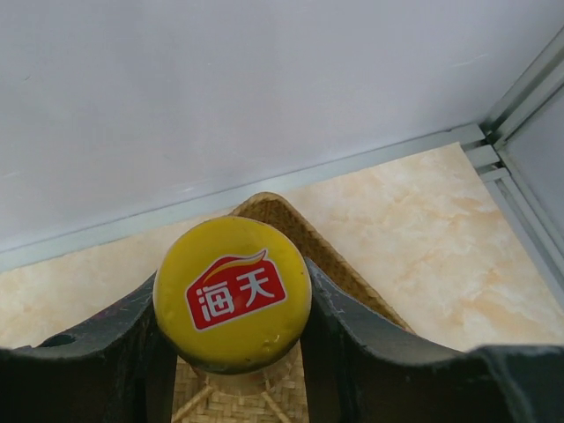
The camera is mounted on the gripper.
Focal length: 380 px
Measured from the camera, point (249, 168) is 372 mm away.
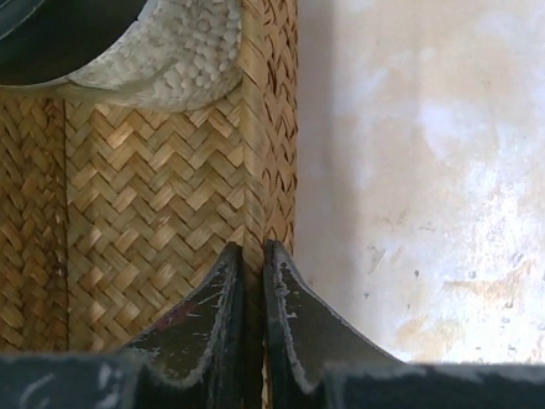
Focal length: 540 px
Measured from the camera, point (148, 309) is 193 mm away.
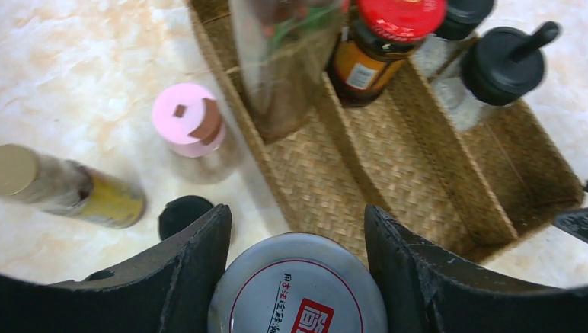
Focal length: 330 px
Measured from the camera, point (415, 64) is 314 mm away.
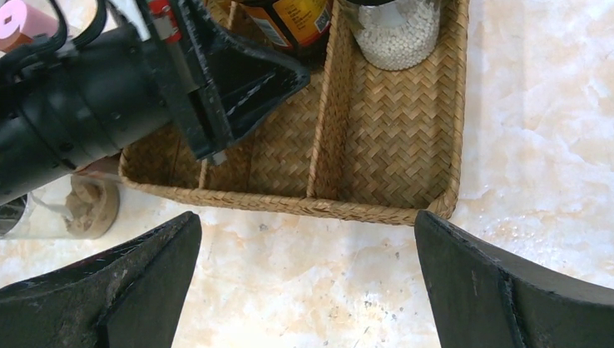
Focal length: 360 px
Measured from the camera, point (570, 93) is 239 mm away.
